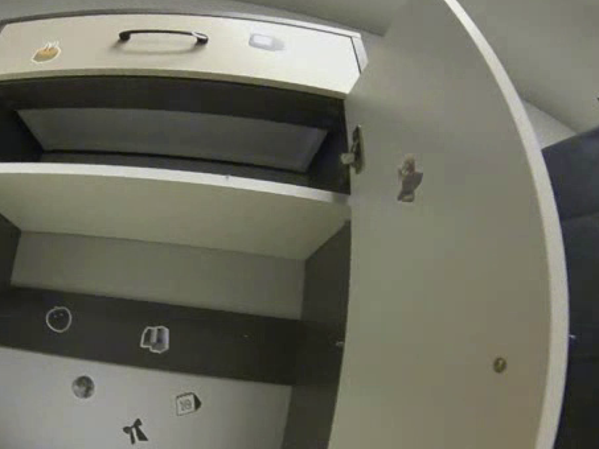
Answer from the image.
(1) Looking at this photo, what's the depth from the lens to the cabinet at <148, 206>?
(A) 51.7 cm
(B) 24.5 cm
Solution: A
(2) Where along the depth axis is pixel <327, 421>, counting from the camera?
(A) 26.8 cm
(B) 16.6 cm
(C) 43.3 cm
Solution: C
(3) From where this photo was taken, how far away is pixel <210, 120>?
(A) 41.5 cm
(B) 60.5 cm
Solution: B
